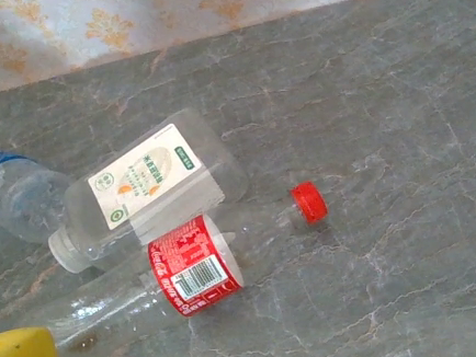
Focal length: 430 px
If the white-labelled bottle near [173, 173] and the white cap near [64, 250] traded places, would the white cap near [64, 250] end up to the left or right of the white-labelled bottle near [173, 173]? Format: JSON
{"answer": "right"}
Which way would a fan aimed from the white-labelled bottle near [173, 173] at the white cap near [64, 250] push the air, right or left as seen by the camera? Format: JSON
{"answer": "left"}
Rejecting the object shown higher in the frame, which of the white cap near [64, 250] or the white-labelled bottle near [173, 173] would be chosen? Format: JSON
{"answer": "the white cap"}
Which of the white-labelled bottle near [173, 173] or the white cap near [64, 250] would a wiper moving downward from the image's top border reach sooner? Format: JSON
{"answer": "the white-labelled bottle"}
